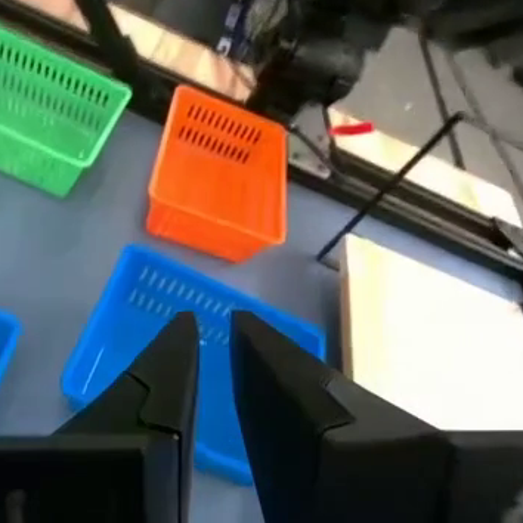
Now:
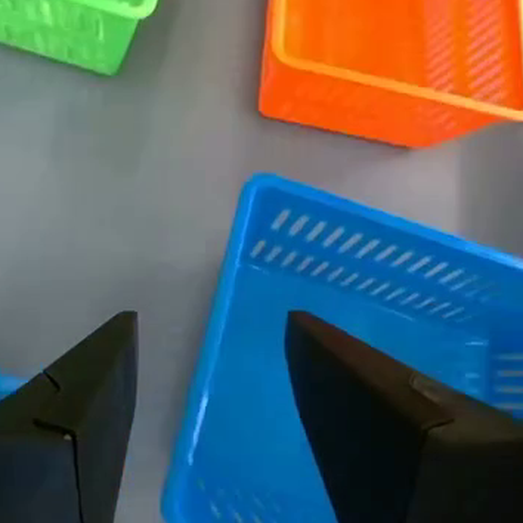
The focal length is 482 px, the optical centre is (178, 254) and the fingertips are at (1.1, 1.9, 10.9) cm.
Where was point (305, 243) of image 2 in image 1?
[157, 290]
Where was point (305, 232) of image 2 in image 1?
[157, 283]
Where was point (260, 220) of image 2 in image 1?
[133, 273]
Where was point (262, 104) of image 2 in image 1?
[148, 225]
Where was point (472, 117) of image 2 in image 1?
[255, 240]
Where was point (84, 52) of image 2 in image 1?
[49, 182]
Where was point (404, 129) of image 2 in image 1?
[226, 248]
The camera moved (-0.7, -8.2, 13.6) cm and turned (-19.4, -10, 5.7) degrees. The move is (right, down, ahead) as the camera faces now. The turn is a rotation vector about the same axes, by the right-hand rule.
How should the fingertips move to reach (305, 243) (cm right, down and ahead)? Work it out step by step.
Same point in image 1: (157, 290)
Lens distortion: small
With the camera's turn undone = (157, 290) rotated by (19.4, 10, -5.7) degrees = (238, 121)
Parallax in y = 121 - 243 = -122 px
Pixels from centre = 121 - 254 = -133 px
Depth = (focal length * move down - pixels from centre * move ahead) / parallax = (482 * (-8.2) - (-133) * 13.6) / (-122) = (-3952.4 - (-1808.8)) / (-122) = -2143.6 / (-122) = 17.6 cm
Right of the camera = (x - centre x) * depth / focal length = (305 - 178) * 17.6 / 482 = 4.6 cm
Down from the camera = (y - centre y) * depth / focal length = (243 - 254) * 17.6 / 482 = -0.4 cm
From the fingertips = (right, down, depth) - fingertips = (4.6, -0.4, 17.6) - (1.1, 1.9, 10.9) = (3.5, -2.3, 6.7) cm
Between the fingers? no
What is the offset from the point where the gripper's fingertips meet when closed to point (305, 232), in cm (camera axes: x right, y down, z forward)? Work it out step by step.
Same point in image 1: (157, 283)
Lens distortion: small
With the camera's turn undone = (157, 283) rotated by (19.4, 10, -5.7) degrees = (238, 113)
Parallax in y = 113 - 232 = -119 px
Pixels from centre = 113 - 254 = -141 px
Depth = (focal length * move down - pixels from centre * move ahead) / parallax = (482 * (-8.2) - (-141) * 13.6) / (-119) = (-3952.4 - (-1917.6)) / (-119) = -2034.8 / (-119) = 17.1 cm
Right of the camera = (x - centre x) * depth / focal length = (305 - 178) * 17.1 / 482 = 4.5 cm
Down from the camera = (y - centre y) * depth / focal length = (232 - 254) * 17.1 / 482 = -0.8 cm
From the fingertips = (right, down, depth) - fingertips = (4.5, -0.8, 17.1) - (1.1, 1.9, 10.9) = (3.4, -2.7, 6.2) cm
Between the fingers? no
